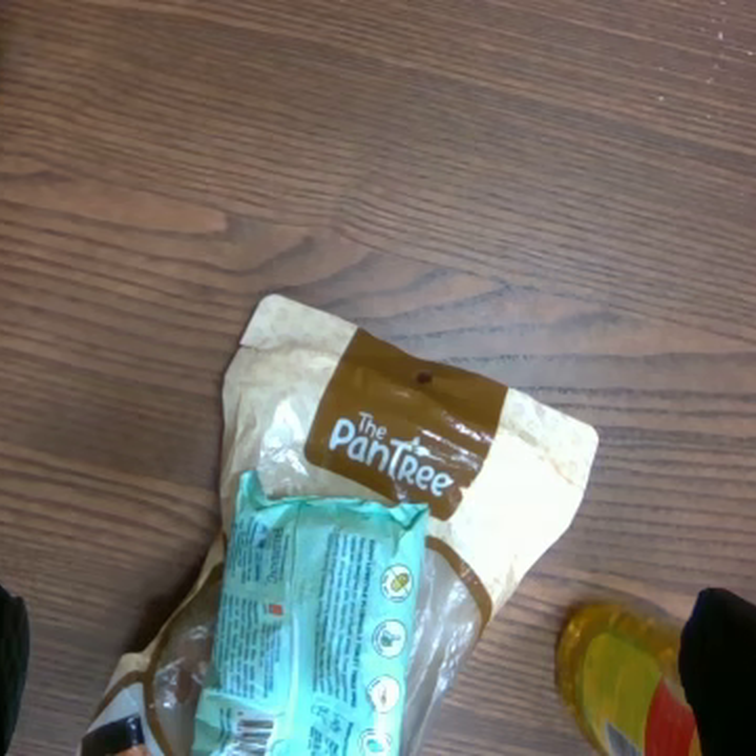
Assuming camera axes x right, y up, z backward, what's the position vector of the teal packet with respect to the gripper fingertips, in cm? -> [-1.3, -7.5, -14.9]
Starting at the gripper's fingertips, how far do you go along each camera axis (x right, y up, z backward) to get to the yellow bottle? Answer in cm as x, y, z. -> [10.4, -7.7, -16.0]
